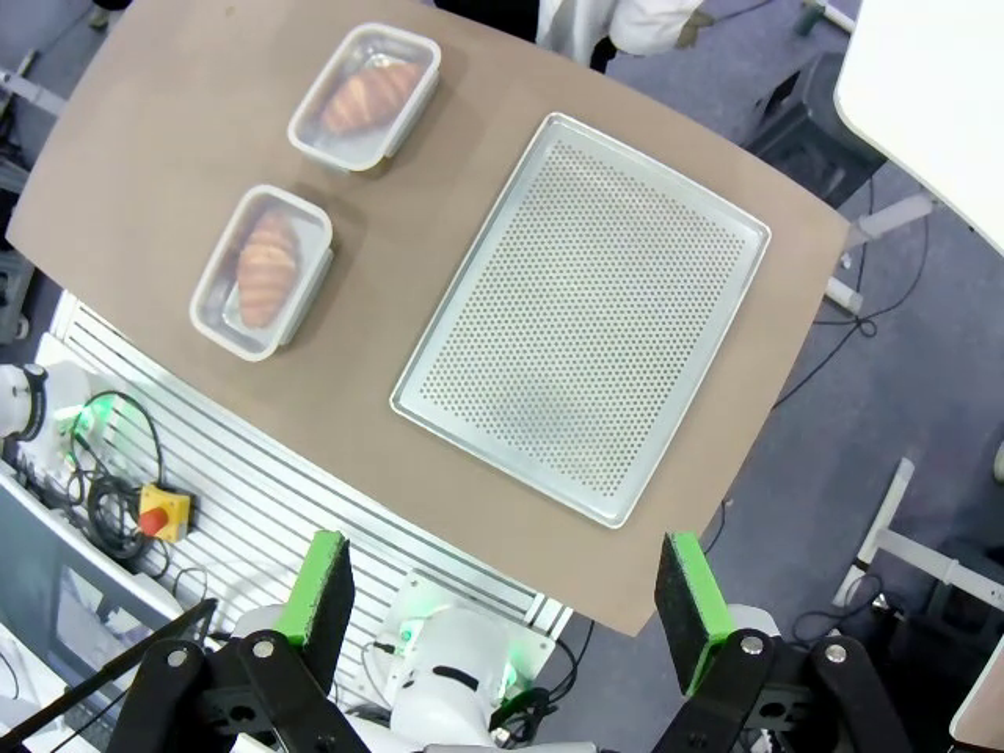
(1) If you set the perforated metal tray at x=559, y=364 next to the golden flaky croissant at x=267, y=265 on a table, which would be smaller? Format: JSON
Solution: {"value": "golden flaky croissant"}
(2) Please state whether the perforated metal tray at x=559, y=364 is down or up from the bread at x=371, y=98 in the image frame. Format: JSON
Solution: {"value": "down"}
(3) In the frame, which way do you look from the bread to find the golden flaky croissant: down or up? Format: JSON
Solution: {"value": "down"}
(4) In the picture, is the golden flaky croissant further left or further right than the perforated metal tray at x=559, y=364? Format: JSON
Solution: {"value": "left"}
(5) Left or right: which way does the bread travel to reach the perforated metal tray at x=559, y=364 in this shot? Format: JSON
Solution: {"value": "right"}
